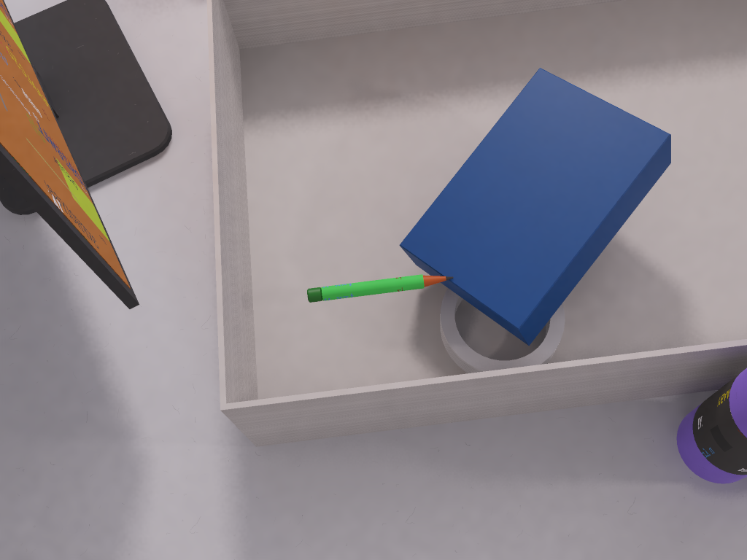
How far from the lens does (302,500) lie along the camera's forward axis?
609 millimetres

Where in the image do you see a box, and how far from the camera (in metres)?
(538, 202), 0.589 metres

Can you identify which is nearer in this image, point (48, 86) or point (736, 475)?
point (736, 475)

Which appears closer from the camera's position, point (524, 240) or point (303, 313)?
point (524, 240)

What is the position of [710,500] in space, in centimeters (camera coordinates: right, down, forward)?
(25.3, 16.6, 59.1)

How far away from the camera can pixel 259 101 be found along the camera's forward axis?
757 millimetres

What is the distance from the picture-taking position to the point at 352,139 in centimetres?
73.3

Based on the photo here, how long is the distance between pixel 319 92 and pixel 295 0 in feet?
0.28

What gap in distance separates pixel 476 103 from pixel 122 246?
35.2cm

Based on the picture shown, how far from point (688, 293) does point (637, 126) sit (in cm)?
15.8

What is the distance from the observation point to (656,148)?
57.2 cm

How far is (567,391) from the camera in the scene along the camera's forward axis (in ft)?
1.88

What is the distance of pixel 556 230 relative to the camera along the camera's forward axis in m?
0.58

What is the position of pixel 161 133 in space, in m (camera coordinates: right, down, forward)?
(-0.199, -0.138, 0.741)

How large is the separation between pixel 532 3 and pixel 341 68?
0.20 m

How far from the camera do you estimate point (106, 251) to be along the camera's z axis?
21.86 inches

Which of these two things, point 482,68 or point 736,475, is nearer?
point 736,475

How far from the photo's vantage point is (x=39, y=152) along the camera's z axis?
0.49 metres
